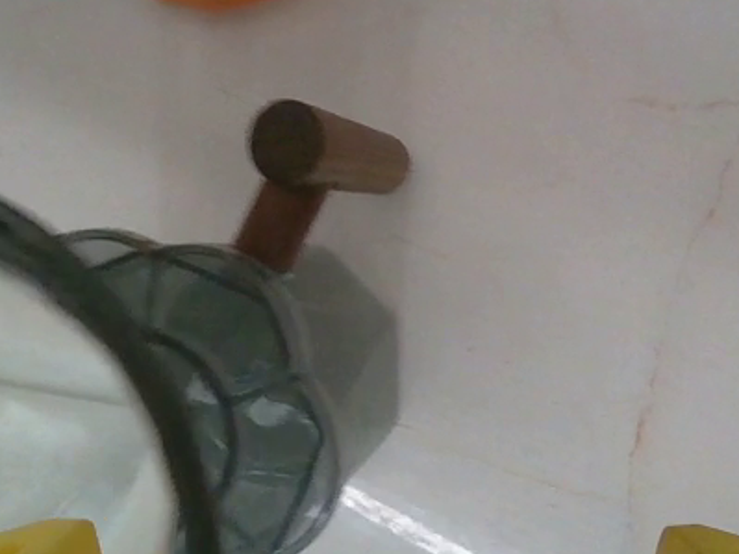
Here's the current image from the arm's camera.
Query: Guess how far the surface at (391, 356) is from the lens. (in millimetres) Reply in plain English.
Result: The depth of the surface at (391, 356) is 256 mm.
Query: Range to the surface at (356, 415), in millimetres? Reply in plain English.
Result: The surface at (356, 415) has a depth from the camera of 259 mm.
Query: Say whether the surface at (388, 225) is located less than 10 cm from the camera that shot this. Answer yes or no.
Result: No
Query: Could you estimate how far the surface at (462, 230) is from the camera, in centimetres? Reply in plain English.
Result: The distance between the lens and the surface at (462, 230) is 25.0 cm.
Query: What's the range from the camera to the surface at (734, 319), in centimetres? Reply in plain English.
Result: From the viewpoint of this photo, the surface at (734, 319) is 23.4 cm away.
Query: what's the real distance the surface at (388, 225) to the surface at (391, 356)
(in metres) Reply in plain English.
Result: From the surface at (388, 225) to the surface at (391, 356) it is 0.046 m.
